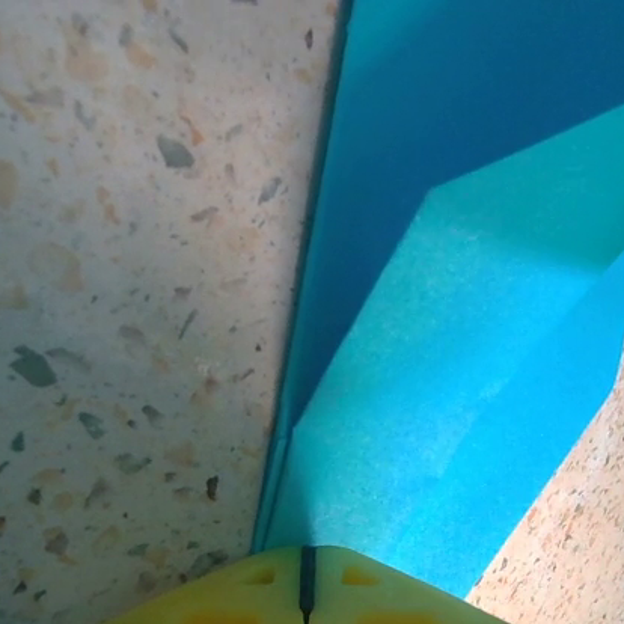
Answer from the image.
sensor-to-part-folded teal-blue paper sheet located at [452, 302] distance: 8.9 centimeters.
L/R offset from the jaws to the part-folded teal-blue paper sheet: Right: 2.2 centimeters.
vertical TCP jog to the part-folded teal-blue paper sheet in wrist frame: Up: 4.0 centimeters.
